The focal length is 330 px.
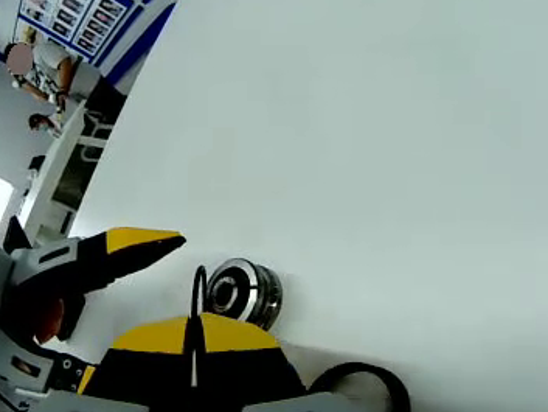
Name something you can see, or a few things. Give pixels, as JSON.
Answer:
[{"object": "ring", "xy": [199, 297]}]

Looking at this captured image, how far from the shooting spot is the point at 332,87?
202 millimetres

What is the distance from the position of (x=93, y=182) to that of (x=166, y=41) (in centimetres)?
35.2

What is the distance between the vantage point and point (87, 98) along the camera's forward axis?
1.89 meters

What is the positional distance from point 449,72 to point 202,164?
211 mm

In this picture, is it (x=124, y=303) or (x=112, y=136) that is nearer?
(x=124, y=303)

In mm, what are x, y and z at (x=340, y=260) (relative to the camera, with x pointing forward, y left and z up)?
(153, -32, -26)

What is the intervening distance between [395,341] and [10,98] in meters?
4.74

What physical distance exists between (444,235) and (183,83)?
0.39 meters

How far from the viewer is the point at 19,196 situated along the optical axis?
3.23 metres

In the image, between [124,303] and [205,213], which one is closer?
[205,213]

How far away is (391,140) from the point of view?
0.16 m

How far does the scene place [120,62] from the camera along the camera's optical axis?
9.791ft

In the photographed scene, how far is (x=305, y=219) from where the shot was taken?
17.9 cm

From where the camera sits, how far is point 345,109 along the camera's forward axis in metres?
0.19

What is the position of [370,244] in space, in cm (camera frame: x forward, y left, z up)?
(14.6, -4.4, -1.8)

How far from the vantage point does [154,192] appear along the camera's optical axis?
33.1cm
